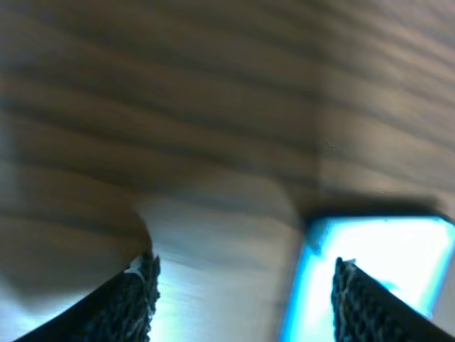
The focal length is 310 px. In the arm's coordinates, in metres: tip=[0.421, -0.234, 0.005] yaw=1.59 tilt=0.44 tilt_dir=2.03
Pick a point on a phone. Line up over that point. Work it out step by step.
Phone: at (400, 245)
Spot straight below the gripper: (229, 261)
Offset right in the image ~ 0.071 m
Offset up in the image ~ -0.004 m
Image right, in the arm's axes = (cos(yaw), sin(yaw)) = (cos(1.59), sin(1.59)) = (-0.019, 1.000)
Image up, in the arm's axes = (-sin(yaw), cos(yaw)) = (-1.000, -0.019)
Move = offset right * image right + offset up * image up = 0.071 * (-0.019, 1.000) + (-0.004) * (-1.000, -0.019) = (0.003, 0.071) m
New position = tip + move = (0.421, -0.234) + (0.003, 0.071) = (0.424, -0.163) m
Length of the move = sqrt(0.003**2 + 0.071**2) = 0.071 m
Lined up to begin with (within 0.02 m)? 0.071 >= 0.02, so no
